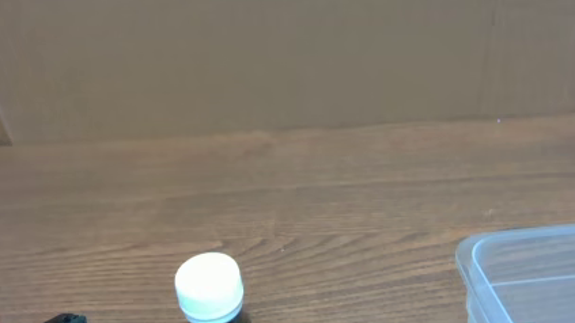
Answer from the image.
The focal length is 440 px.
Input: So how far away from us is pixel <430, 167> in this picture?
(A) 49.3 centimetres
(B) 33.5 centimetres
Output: A
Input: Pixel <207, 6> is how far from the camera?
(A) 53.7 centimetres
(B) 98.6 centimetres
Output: A
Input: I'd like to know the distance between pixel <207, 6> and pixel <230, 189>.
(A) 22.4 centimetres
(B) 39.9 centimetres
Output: A
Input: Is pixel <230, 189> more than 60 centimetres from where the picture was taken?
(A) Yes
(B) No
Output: B
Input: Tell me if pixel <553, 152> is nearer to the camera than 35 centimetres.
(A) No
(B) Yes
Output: A
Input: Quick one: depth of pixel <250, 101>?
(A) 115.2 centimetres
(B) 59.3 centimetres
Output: B
